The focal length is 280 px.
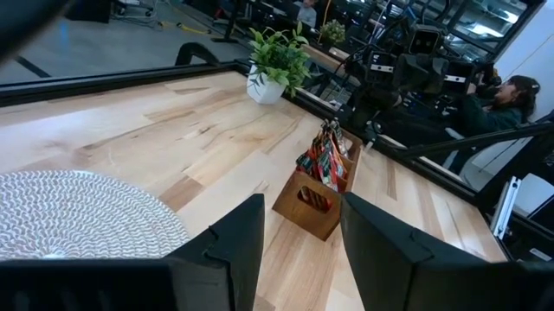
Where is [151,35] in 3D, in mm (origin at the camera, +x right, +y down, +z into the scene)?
(-1544, -1486, 3370)

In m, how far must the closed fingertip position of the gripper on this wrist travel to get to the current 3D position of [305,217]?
0.24

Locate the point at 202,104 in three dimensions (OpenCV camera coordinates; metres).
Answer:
(-0.142, -0.101, 0.519)

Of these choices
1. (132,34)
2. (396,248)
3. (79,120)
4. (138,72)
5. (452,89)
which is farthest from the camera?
(132,34)

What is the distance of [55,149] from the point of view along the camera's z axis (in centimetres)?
28.6

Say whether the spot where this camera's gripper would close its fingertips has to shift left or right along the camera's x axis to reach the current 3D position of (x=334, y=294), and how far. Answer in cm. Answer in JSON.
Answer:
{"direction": "right", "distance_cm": 4.7}

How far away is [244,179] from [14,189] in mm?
231

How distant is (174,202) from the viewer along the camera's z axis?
0.972 ft

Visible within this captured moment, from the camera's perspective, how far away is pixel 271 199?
14.64 inches

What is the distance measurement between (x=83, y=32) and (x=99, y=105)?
301.2 cm

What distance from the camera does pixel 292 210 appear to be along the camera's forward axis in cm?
34.8

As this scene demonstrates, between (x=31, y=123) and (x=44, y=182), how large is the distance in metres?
0.11

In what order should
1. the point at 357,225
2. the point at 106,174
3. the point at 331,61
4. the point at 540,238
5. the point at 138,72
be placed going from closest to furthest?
the point at 357,225 < the point at 106,174 < the point at 138,72 < the point at 540,238 < the point at 331,61

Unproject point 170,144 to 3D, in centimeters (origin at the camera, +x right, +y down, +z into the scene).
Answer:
(-14.6, -1.8, 37.6)

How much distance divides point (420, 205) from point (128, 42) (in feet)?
10.71

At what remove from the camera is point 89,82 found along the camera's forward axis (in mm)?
385

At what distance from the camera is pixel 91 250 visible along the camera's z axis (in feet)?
0.70

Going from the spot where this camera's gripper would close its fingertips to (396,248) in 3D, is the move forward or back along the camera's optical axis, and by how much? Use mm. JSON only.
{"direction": "back", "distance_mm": 45}

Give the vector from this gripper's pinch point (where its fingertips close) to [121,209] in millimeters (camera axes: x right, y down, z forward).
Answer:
(-153, 27, 144)

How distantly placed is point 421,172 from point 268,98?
44.0 centimetres

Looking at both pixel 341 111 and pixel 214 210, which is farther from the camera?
pixel 341 111

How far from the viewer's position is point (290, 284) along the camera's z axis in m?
0.27

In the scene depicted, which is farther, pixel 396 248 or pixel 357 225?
pixel 357 225

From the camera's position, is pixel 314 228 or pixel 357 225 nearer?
pixel 357 225

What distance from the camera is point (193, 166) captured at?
0.36m

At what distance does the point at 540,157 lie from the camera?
62.9cm

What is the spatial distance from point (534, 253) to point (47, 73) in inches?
102.19
